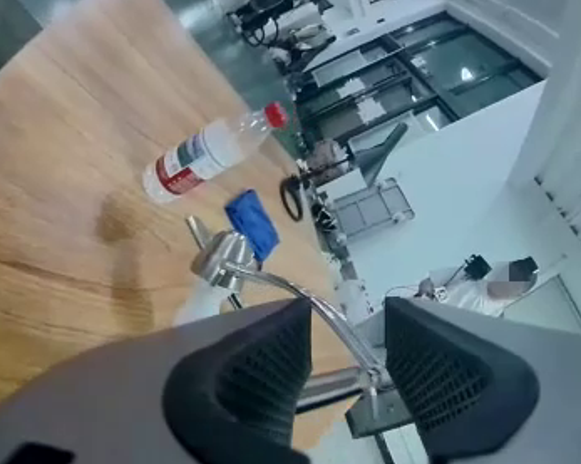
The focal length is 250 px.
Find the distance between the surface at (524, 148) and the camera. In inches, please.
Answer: Maybe 67 in.
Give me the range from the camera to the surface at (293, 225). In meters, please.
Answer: Somewhere near 0.87 m.
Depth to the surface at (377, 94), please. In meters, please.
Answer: It's about 4.06 m away.
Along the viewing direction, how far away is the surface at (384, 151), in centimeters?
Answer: Roughly 80 cm from the viewpoint.
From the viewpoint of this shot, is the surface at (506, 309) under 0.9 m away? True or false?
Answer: false
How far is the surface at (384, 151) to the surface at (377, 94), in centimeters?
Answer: Somewhere around 418 cm.
